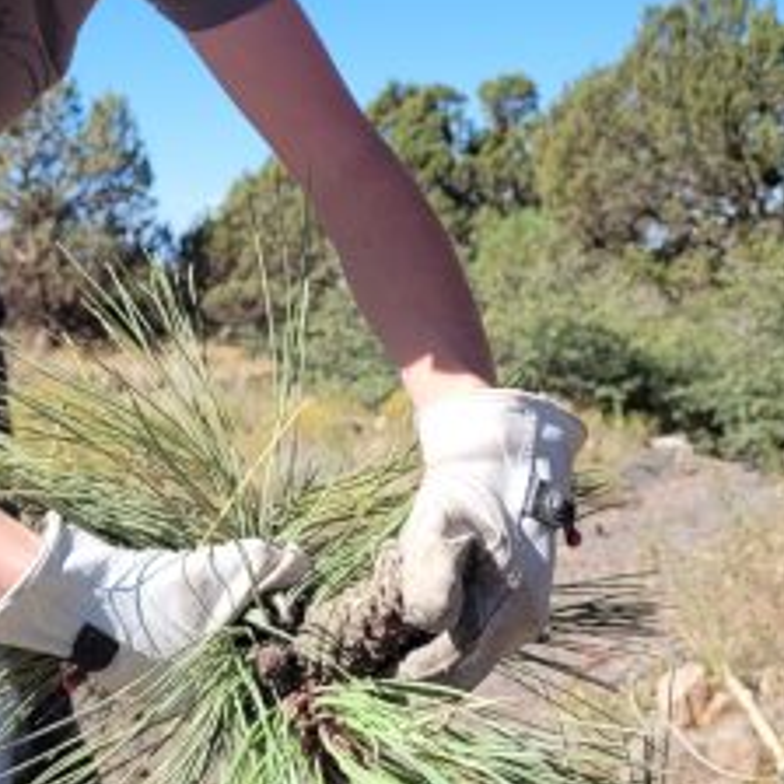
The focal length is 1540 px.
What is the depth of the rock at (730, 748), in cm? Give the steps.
Opposite edges: (715, 720), (751, 776)
Actual span ≈ 11.6 cm
Span in the image = √((751 − 715)² + (776 − 720)²) = 67 px
Depth = focal length × actual span / span in the image = 1540 × 11.6 / 67 = 266.6 cm
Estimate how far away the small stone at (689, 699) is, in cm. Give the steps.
Opposite edges: (685, 662), (685, 728)
Actual span ≈ 13.2 cm
Span in the image = 728 − 662 = 66 px
Depth = focal length × actual span / span in the image = 1540 × 13.2 / 66 = 308.0 cm
